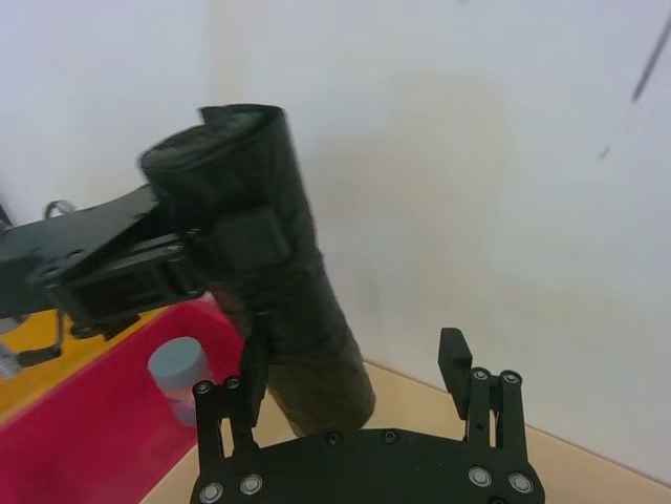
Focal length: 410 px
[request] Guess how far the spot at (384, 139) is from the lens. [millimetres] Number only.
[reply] 249
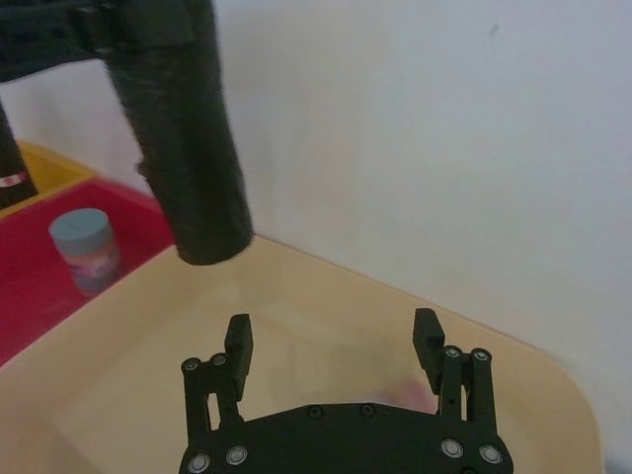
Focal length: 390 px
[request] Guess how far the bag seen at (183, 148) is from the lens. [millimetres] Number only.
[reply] 169
